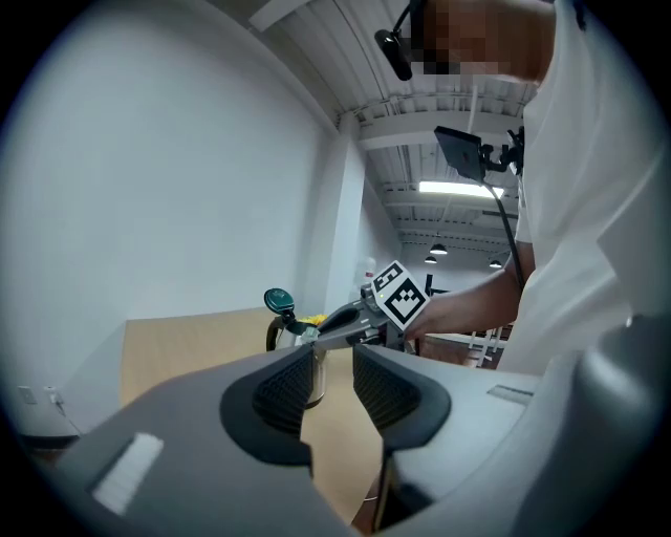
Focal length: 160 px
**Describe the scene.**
A gray gripper with black ridged fingertips reaches over a light wood-colored table in a white-walled room. A person in a white shirt stands on the right, holding another gray device with a black-and-white marker on it. A dark green round-topped object and something yellow are beyond the gripper, and ceiling lights hang in the background.

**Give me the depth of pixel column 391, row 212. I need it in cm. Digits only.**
420.3

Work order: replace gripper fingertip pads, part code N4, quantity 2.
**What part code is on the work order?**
N4

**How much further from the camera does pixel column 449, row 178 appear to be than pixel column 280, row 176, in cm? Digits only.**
115.5

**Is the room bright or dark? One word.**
Bright

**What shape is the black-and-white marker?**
Square

